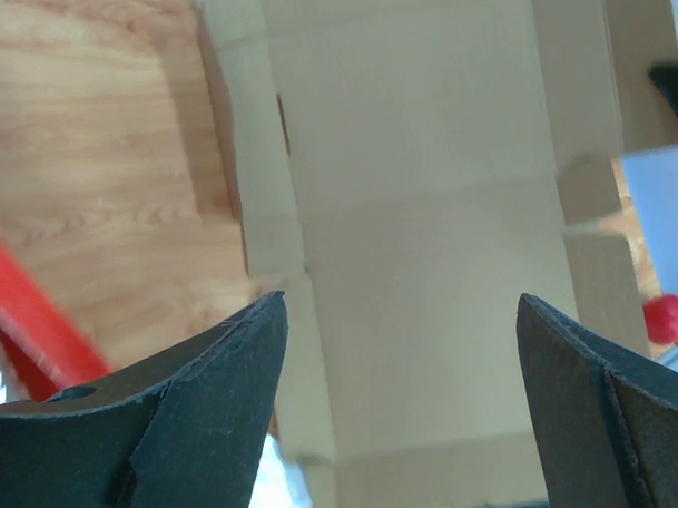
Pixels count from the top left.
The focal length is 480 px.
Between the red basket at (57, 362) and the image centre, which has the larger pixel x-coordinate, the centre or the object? The centre.
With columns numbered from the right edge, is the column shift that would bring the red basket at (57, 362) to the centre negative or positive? Negative.
